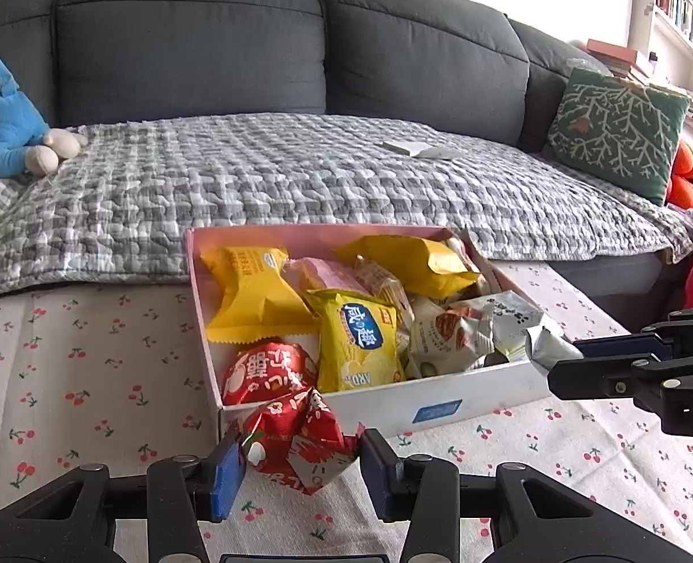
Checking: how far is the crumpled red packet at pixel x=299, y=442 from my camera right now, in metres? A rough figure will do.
about 0.13 m
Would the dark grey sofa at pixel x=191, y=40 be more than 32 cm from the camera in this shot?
yes
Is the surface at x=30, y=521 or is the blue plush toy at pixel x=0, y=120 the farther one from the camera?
the blue plush toy at pixel x=0, y=120
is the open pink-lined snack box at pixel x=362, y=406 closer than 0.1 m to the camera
no
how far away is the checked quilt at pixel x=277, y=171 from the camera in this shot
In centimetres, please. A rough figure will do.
about 44 cm
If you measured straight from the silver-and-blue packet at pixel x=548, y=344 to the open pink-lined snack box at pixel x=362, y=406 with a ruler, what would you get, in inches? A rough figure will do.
about 4 in
